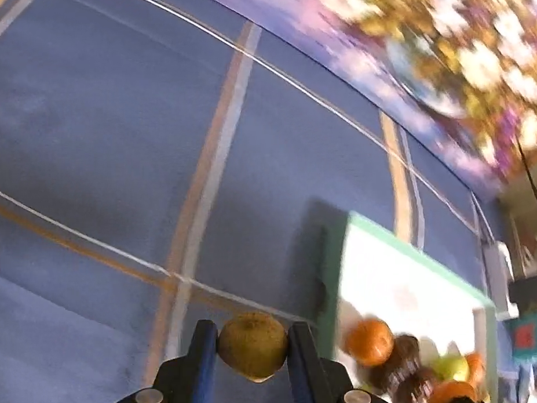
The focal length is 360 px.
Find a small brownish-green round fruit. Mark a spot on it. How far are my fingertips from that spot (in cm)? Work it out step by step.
Where the fingertips would meet: pixel (246, 328), depth ≈ 13.1 cm
Small brownish-green round fruit: pixel (253, 340), depth ≈ 10.5 cm
Forward = object depth − fingertip depth = 10.5 − 13.1 = -2.6 cm
Right of the fingertips ≈ 0.2 cm
Down from the fingertips ≈ -0.3 cm
Straight-line distance = √(forward² + right² + down²) = √((-2.6)² + 0.2² + (-0.3)²) = 2.6 cm
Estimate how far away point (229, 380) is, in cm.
19.9
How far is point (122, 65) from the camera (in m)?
0.229
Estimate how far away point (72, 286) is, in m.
0.169
